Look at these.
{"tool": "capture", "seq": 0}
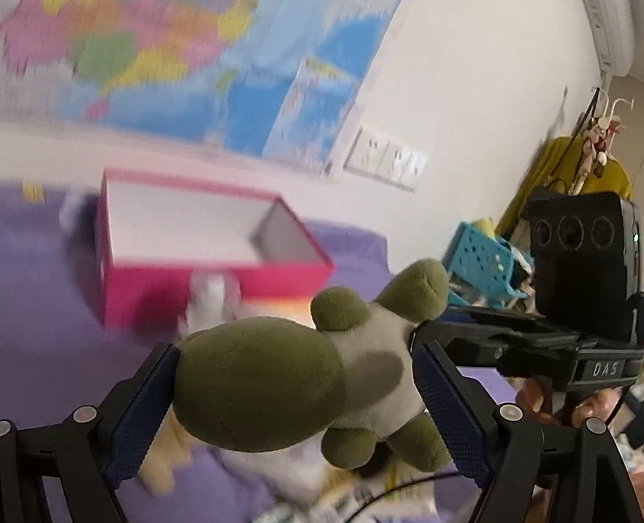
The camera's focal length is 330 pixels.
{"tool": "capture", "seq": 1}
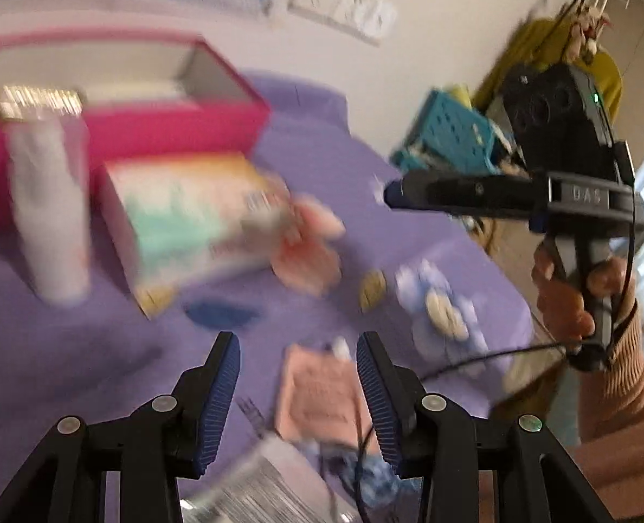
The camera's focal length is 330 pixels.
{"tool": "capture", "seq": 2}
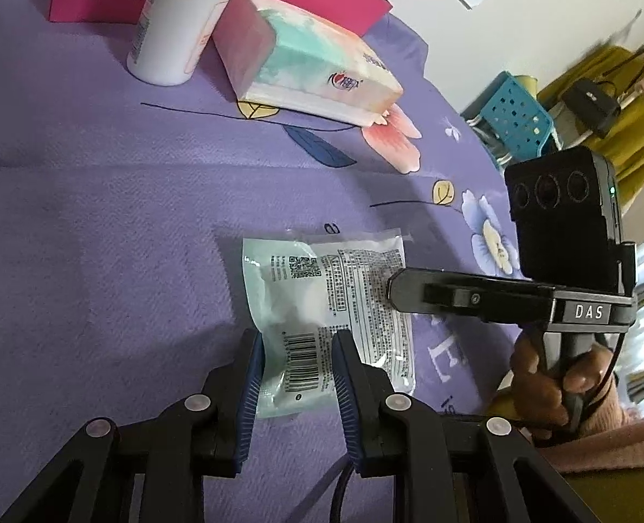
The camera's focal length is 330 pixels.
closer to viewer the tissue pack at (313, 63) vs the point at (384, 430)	The point at (384, 430)
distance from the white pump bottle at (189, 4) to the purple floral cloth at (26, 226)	12.8 centimeters
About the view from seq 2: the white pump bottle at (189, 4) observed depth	11.9 centimeters
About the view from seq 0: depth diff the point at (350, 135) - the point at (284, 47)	17.0 centimeters
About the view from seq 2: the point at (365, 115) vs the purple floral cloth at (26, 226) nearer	The purple floral cloth at (26, 226)
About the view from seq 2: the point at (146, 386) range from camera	9.4 centimeters
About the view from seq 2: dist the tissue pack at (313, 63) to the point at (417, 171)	15.0 centimeters
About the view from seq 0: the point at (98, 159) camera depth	37.4 centimeters
